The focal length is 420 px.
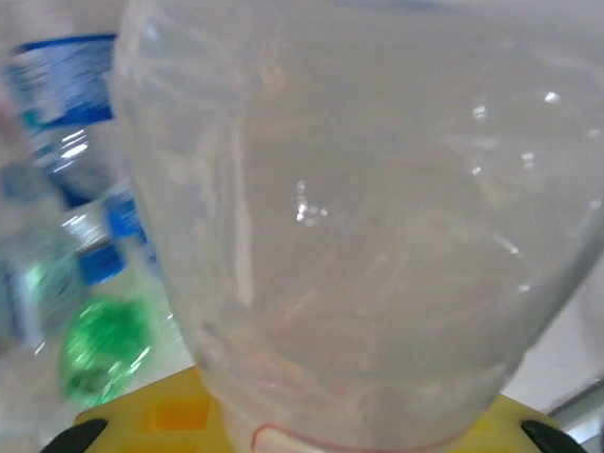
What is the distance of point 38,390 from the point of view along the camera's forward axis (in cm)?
49.9

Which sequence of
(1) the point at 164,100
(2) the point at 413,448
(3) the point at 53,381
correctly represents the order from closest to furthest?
(2) the point at 413,448, (1) the point at 164,100, (3) the point at 53,381

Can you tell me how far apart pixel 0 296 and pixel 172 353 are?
0.138 metres

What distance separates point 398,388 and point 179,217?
7.11 inches

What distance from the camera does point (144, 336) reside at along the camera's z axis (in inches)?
11.81

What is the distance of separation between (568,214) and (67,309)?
1.184 feet

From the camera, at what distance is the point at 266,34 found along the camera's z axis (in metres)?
0.202

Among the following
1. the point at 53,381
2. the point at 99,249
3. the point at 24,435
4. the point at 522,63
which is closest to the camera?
the point at 522,63

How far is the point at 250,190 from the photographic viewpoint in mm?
216

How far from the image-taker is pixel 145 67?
8.65 inches

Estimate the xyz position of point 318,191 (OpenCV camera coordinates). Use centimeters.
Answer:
(0.8, -1.8, 20.8)

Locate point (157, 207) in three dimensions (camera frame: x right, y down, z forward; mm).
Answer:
(-82, -11, 236)

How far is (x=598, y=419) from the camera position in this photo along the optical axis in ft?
0.673

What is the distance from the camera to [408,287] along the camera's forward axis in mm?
207

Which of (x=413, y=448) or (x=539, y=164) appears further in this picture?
(x=539, y=164)

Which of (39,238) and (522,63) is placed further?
(39,238)

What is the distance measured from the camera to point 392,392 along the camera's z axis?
0.073 metres

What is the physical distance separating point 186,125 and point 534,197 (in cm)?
17.7

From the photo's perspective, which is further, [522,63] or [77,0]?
[77,0]

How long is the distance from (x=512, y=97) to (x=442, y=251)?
7.6cm

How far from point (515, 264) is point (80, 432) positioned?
18.9cm

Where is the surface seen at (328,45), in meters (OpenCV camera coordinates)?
(0.012, -0.085, 0.195)

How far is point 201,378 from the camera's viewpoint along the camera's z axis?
3.09 inches
